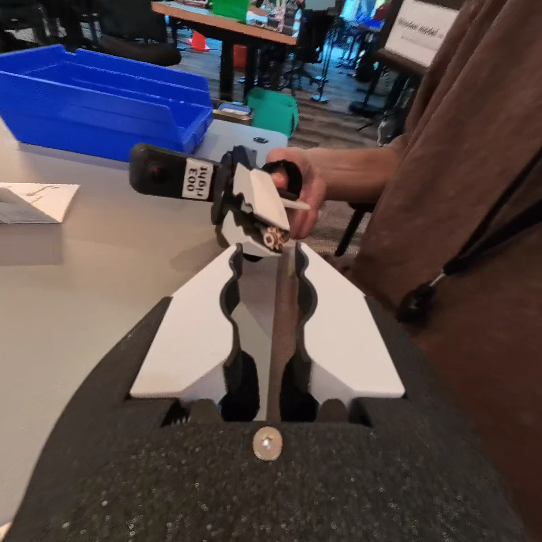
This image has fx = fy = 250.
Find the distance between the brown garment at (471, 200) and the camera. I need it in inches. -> I'd estimate 7.2 in.
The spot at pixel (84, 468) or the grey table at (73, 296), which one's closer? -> The spot at pixel (84, 468), I think.
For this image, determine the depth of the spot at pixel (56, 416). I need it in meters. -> 0.182 m from the camera.
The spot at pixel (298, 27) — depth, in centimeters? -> About 183.3 cm from the camera.
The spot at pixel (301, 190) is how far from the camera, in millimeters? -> About 252 mm from the camera.
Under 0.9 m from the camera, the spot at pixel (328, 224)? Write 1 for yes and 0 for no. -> 0
